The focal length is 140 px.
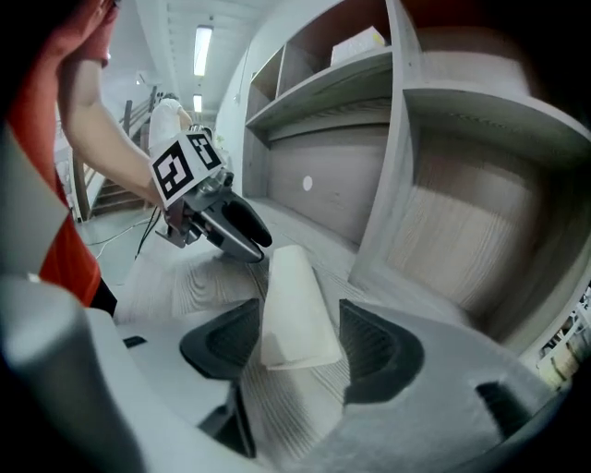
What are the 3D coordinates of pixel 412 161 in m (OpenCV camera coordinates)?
(0.176, -0.110, 0.162)

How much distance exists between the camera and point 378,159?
248mm

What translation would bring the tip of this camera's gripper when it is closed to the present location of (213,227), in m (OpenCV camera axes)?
(-0.097, -0.060, 0.054)

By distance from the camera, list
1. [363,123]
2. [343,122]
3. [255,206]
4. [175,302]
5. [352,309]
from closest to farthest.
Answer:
1. [352,309]
2. [175,302]
3. [363,123]
4. [343,122]
5. [255,206]

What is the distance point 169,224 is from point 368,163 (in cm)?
38.0

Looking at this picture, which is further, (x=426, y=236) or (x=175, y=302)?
(x=426, y=236)

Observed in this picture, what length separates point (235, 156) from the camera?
1.333m

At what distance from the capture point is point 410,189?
0.655ft

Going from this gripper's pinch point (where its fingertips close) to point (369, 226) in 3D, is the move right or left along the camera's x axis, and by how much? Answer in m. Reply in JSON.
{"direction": "right", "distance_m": 0.100}

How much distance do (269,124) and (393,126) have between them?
0.540 m

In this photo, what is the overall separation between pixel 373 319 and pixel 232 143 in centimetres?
189.7

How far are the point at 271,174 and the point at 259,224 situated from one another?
19.46 inches

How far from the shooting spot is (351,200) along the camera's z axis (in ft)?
1.069

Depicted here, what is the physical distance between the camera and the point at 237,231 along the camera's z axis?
0.184m

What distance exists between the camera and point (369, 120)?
226mm

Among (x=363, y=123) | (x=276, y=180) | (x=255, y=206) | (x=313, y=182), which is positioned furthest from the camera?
(x=276, y=180)

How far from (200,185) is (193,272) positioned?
0.433ft

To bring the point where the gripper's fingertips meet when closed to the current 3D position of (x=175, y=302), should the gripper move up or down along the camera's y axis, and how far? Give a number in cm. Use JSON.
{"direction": "down", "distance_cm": 3.3}

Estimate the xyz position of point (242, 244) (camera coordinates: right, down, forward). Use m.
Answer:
(-0.072, 0.015, 0.177)

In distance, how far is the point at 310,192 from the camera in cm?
44.8

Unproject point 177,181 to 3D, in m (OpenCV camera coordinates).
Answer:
(-0.135, -0.059, 0.125)

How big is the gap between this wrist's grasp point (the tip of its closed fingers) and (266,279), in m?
0.097

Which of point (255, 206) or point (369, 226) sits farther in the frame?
point (255, 206)

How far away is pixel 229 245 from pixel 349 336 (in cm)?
16.8

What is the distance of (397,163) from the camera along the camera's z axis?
0.132m

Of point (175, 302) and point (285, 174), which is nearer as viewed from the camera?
point (175, 302)

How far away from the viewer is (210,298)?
0.149 meters
